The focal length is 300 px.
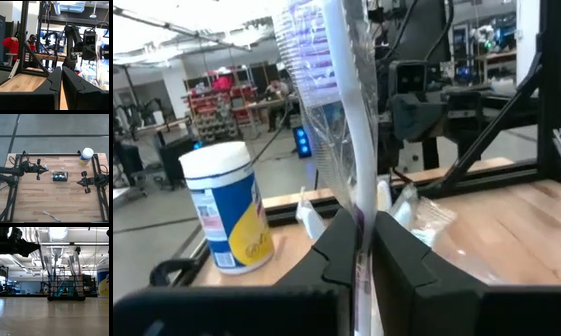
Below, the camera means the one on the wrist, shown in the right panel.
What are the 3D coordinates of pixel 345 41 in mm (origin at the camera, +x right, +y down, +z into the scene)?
(3, -40, 95)

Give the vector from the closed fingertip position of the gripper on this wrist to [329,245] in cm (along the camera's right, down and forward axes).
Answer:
(-1.1, 0.0, -3.3)

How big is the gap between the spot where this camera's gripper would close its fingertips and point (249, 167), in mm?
506

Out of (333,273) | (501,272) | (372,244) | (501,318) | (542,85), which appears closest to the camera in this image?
(501,318)

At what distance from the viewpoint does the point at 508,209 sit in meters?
0.695

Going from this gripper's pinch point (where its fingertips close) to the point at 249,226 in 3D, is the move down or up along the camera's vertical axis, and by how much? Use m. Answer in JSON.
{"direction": "down", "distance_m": 0.092}

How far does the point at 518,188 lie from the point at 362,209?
0.831m

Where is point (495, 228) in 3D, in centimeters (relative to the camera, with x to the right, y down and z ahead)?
(32.8, 12.7, 62.6)

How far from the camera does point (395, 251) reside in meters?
0.074

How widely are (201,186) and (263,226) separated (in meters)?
0.150

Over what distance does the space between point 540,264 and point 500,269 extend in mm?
63

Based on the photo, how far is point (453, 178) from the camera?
0.780 meters

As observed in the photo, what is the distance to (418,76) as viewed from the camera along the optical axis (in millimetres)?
417

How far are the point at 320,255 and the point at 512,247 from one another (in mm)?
589

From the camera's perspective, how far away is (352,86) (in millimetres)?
98

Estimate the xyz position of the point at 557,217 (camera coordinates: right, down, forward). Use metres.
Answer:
(0.449, 0.102, 0.614)

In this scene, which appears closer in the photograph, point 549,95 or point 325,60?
point 325,60

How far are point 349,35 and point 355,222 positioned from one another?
0.059 m

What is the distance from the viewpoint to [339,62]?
0.317 ft

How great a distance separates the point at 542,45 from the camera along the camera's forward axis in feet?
2.093

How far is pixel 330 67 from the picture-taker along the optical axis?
0.099 meters

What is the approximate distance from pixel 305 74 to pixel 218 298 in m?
0.083

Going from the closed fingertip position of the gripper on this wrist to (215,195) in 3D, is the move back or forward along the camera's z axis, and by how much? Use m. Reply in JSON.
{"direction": "forward", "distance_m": 0.425}

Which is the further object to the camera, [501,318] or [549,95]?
[549,95]

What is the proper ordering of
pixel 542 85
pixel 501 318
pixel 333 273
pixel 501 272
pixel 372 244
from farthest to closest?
pixel 542 85
pixel 501 272
pixel 372 244
pixel 333 273
pixel 501 318

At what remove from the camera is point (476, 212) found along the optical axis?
71.2 centimetres

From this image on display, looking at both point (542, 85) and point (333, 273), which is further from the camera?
point (542, 85)
